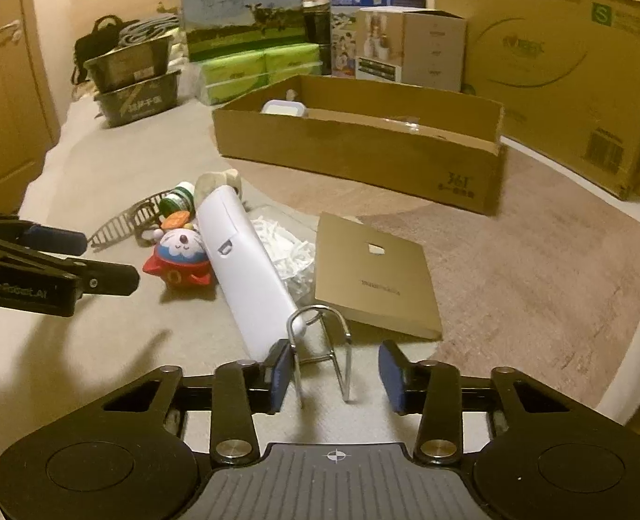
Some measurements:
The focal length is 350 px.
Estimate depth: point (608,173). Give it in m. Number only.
0.338
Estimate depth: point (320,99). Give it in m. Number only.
0.543
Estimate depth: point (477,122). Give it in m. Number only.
0.440
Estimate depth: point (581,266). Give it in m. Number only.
0.251
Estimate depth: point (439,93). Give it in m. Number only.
0.442
